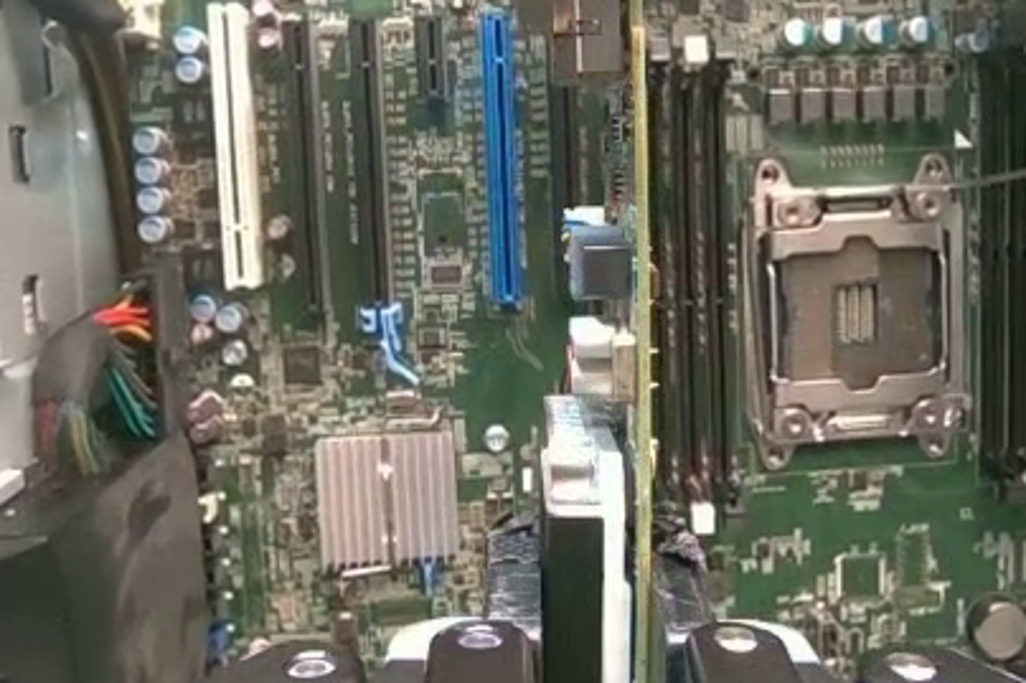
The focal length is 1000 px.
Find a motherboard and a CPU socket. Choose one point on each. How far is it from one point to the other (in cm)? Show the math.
Motherboard: at (867, 105), depth ≈ 32.3 cm
CPU socket: at (852, 300), depth ≈ 33.2 cm
Gap in the image plane ≈ 6.4 cm
Depth gap = 33.2 - 32.3 = 0.9 cm
Straight-line distance = √(gap in the image plane² + depth gap²) = √(6.4² + 0.9²) = 6.5 cm
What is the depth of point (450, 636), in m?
0.110
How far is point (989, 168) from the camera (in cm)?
33.3
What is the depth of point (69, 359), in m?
0.253
